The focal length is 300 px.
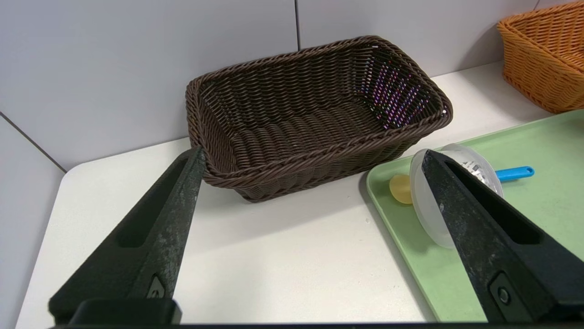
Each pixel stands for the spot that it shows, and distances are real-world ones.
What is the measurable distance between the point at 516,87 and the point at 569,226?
0.863 feet

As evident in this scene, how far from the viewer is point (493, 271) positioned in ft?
0.26

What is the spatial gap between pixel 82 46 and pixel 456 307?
50.5 centimetres

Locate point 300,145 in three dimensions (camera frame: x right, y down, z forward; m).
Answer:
(0.014, -0.031, 0.434)

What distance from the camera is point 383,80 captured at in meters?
0.43

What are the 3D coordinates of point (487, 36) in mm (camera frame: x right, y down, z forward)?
(335, -222, 499)

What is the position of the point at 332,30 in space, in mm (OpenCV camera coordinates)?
(58, -194, 418)

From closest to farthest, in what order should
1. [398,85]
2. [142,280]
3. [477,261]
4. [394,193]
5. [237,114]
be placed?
[142,280] → [477,261] → [394,193] → [398,85] → [237,114]

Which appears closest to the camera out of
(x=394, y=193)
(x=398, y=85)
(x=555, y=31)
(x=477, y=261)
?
(x=477, y=261)

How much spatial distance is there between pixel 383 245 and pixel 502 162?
20.9 cm

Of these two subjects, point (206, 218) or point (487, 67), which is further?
point (487, 67)

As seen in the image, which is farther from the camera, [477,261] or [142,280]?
[477,261]

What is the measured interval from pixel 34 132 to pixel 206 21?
0.29 metres

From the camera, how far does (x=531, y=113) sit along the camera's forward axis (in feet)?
1.49

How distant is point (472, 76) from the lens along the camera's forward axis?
20.69 inches

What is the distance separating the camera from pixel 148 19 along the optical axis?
0.35 m

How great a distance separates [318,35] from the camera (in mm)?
418

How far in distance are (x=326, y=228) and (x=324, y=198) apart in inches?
1.77

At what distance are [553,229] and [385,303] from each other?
21.3 centimetres

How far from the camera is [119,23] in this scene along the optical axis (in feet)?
1.12

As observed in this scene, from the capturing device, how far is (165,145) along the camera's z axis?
481mm

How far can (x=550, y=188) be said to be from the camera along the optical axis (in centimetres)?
36.2

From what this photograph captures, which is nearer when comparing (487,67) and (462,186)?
(462,186)
